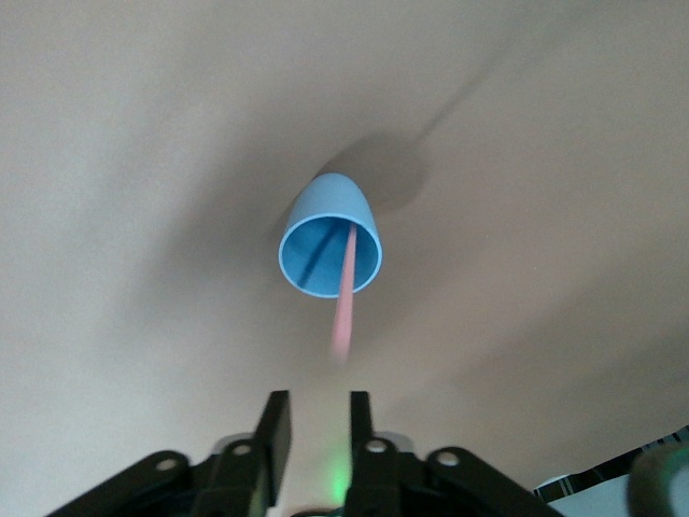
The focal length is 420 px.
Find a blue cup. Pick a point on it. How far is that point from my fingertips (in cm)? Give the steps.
Where the fingertips would meet: pixel (319, 412), depth ~ 16.4 cm
Blue cup: pixel (331, 204), depth ~ 30.2 cm
Ahead = object depth - fingertip depth = 30.2 - 16.4 = 13.8 cm
Right of the fingertips ~ -0.1 cm
Down from the fingertips ~ -10.0 cm
Distance = sqrt(ahead**2 + right**2 + down**2) = sqrt(13.8**2 + (-0.1)**2 + (-10.0)**2) = 17.0 cm
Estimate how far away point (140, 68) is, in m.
0.329
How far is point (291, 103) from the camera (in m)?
0.348
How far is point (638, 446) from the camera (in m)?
0.652
